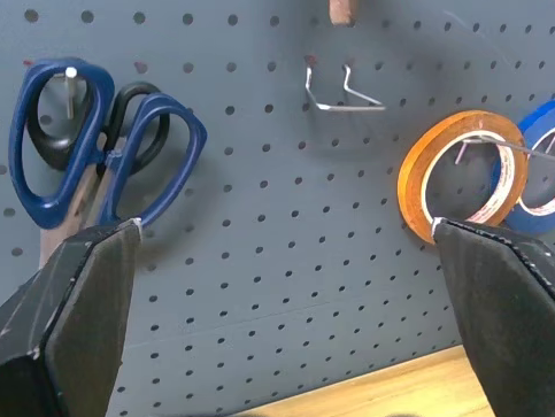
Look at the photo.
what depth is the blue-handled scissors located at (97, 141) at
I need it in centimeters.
about 20.2 centimeters
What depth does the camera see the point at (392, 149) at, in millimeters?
about 315 millimeters
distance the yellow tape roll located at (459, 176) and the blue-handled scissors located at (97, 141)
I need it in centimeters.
about 26.5 centimeters
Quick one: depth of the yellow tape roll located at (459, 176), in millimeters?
about 351 millimeters
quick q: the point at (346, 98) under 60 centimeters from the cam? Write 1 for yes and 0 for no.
1
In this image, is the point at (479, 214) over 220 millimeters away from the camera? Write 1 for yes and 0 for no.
1
